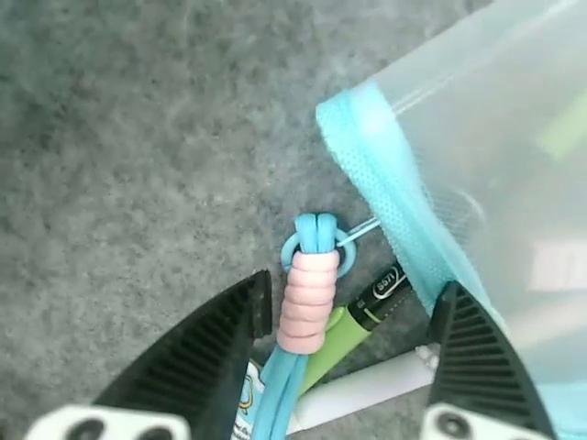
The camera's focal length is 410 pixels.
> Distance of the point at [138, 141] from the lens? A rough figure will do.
12 cm
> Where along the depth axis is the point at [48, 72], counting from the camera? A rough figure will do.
11 cm
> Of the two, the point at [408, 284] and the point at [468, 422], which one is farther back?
The point at [408, 284]
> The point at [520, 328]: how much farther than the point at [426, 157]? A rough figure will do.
2 cm
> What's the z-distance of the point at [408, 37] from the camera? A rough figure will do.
11 cm
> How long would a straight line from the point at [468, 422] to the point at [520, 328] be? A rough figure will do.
8 cm
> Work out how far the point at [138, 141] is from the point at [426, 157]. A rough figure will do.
8 cm
